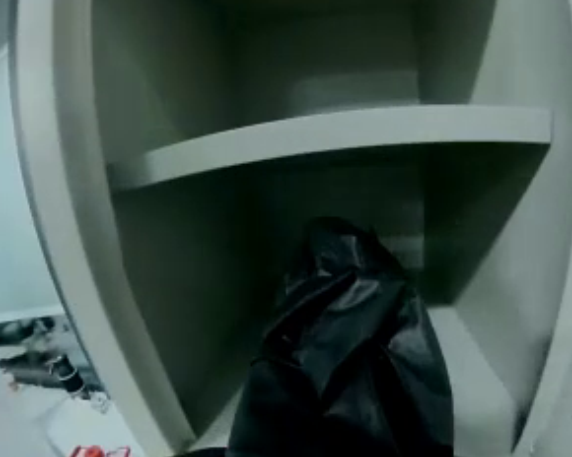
- Find the open locker and give the pixel.
- (565, 113)
- Find a flat shelf and give the pixel.
- (350, 129)
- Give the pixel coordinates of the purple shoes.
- No purple shoes in this image
- camera to the point at (417, 40) distance pls
[cm] No need to be exact. Don't use digits.
- Forty-five centimetres
- What depth does the camera see the point at (115, 452) at, in cm? No need to be exact. Don't use digits.
- Seventy centimetres
